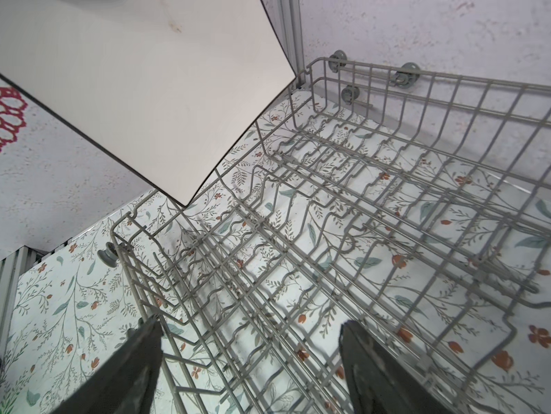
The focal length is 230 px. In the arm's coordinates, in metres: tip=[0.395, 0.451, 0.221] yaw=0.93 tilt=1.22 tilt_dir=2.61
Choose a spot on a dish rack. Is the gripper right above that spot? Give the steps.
Dish rack: pixel (353, 215)
Where the gripper would land: (302, 385)
Error right in the image: about 0.098 m
Error up in the image: about 0.178 m
Image right, in the arm's axes = (cos(yaw), sin(yaw)) = (cos(0.93), sin(0.93)) = (0.598, 0.802)
Image up, in the arm's axes = (-sin(yaw), cos(yaw)) = (-0.802, 0.598)
Move = error right * image right + error up * image up = 0.098 * (0.598, 0.802) + 0.178 * (-0.802, 0.598) = (-0.084, 0.185) m
Goal = tip + move = (0.395, 0.451) + (-0.084, 0.185) = (0.311, 0.636) m
Distance to move = sqrt((-0.084)^2 + 0.185^2) = 0.203 m
Lined up (within 0.02 m)? 0.203 >= 0.02, so no
